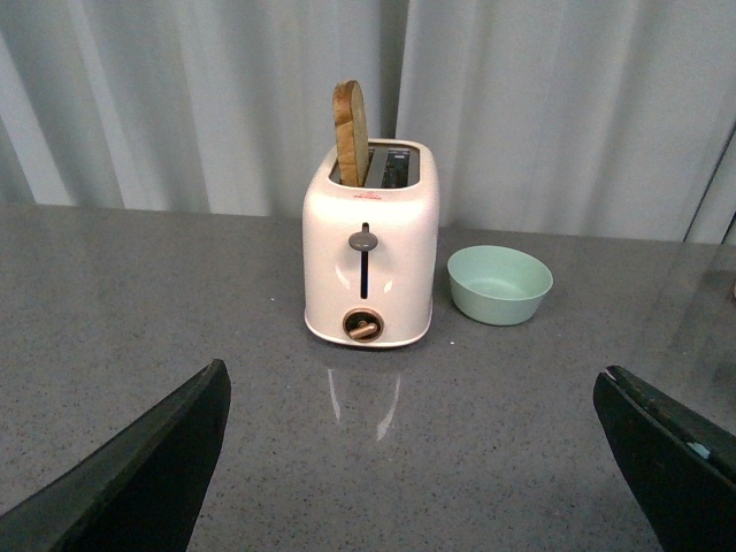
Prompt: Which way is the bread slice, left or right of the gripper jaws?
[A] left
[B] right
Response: A

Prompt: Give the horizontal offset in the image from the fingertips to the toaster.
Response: 7 mm to the left

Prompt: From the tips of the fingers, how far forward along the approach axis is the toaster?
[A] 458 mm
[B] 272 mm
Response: B

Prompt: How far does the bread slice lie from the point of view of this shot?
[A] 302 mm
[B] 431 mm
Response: B

